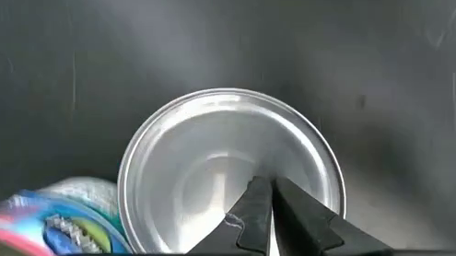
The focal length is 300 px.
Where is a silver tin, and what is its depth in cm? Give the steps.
Pixel: (226, 134)
Opposite edges: (119, 188), (324, 141)
Size in pixels = sqrt((324 - 119)^2 + (188 - 141)^2) = 210 px
True size ≈ 9.1 cm
Depth = focal length * true size / size in pixels = 300 * 9.1 / 210 = 13.0 cm
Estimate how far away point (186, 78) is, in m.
0.14
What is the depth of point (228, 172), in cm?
13.3
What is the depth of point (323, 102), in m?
0.13
